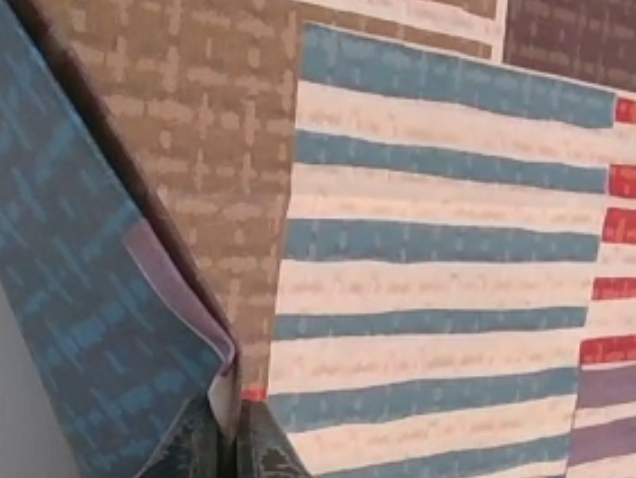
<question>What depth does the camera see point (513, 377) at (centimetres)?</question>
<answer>32.4 cm.</answer>
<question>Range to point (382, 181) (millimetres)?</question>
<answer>273 mm.</answer>
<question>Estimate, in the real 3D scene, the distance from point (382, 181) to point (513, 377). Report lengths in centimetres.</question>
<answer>10.0 cm.</answer>
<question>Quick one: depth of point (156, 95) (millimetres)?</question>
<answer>222 mm.</answer>
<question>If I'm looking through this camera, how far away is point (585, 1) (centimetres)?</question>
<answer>32.4 cm.</answer>
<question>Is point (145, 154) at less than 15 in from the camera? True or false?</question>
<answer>True.</answer>
